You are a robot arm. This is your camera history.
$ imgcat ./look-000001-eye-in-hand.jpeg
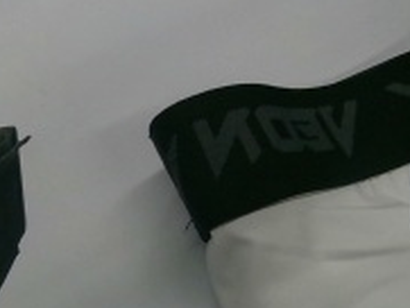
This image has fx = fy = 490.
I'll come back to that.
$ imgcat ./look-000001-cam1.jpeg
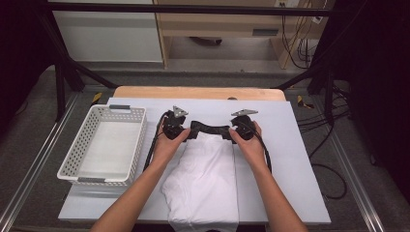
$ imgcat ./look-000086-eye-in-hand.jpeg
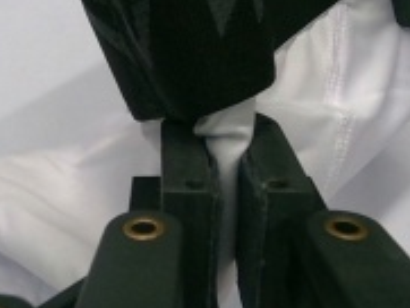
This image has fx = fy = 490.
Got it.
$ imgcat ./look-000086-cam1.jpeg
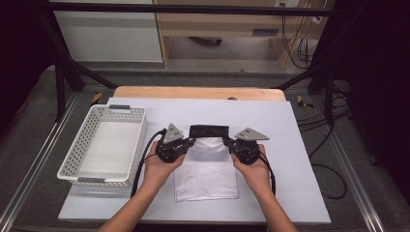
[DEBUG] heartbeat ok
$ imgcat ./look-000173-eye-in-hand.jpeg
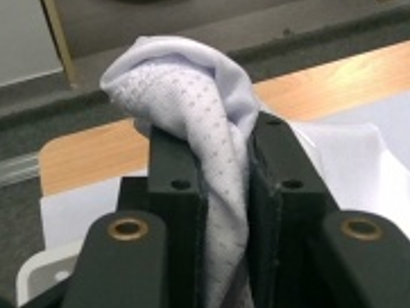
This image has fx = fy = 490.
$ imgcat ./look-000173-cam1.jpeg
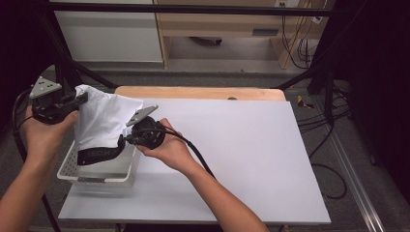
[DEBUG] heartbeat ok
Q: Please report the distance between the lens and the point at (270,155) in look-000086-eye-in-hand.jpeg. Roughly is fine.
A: 9 centimeters
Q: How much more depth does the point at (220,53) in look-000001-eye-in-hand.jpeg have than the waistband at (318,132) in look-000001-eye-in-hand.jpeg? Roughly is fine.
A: 5 centimeters
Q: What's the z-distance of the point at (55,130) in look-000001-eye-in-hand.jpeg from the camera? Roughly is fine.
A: 18 centimeters
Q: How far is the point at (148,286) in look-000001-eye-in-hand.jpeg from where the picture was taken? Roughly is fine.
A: 15 centimeters
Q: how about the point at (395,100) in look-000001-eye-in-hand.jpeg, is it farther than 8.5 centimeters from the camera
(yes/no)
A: Yes
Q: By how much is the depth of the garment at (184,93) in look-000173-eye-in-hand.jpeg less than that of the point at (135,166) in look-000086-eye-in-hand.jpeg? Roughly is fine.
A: 12 centimeters
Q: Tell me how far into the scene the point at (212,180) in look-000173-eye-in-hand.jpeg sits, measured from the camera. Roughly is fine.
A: 9 centimeters
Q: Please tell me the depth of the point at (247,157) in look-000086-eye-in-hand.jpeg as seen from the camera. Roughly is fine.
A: 9 centimeters
